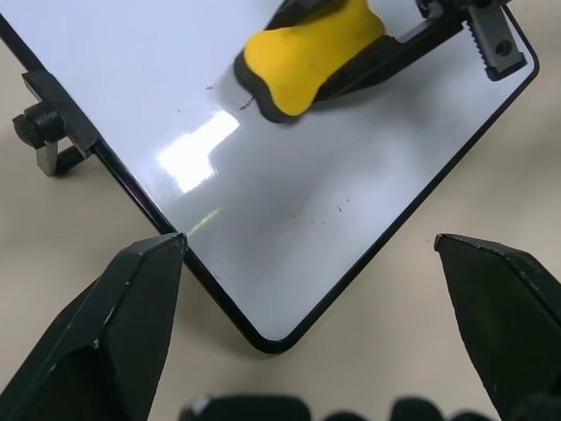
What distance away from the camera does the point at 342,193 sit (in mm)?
176

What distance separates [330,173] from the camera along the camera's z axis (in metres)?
0.17

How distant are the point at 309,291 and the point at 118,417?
10.2cm

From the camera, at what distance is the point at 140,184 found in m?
0.14

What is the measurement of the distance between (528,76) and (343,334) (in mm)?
221

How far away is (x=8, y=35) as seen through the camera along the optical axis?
12.9 centimetres

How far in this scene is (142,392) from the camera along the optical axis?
7.2cm

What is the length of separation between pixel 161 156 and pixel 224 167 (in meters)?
0.03

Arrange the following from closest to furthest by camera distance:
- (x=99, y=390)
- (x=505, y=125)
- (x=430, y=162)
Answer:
(x=99, y=390) → (x=430, y=162) → (x=505, y=125)

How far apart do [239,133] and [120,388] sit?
115 mm

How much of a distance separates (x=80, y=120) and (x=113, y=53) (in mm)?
31

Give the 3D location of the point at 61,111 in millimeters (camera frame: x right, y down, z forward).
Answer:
(-75, -34, 129)

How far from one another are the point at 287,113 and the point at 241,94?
0.90 inches

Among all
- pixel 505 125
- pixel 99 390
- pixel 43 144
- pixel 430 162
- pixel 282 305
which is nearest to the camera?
pixel 99 390

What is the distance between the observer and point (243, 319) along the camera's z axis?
145 mm

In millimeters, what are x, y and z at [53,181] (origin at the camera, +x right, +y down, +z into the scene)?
(-122, -16, 203)

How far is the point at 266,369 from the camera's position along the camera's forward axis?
15.7cm

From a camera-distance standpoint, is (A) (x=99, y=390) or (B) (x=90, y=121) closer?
(A) (x=99, y=390)

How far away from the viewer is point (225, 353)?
0.527 ft

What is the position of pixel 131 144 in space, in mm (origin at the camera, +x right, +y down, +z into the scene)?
(-55, -25, 140)

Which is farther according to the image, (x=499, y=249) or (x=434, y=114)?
(x=434, y=114)

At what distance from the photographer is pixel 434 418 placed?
5.6 centimetres
